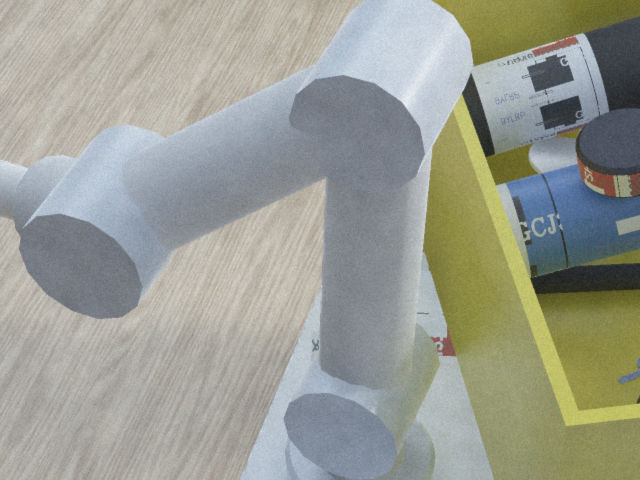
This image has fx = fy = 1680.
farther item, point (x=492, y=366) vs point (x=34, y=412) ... point (x=34, y=412)
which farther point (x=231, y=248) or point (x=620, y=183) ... point (x=231, y=248)
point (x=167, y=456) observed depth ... 2.4m
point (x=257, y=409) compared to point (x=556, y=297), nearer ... point (x=556, y=297)
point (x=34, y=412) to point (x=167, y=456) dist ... 0.2m
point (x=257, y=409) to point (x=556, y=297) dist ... 0.9m
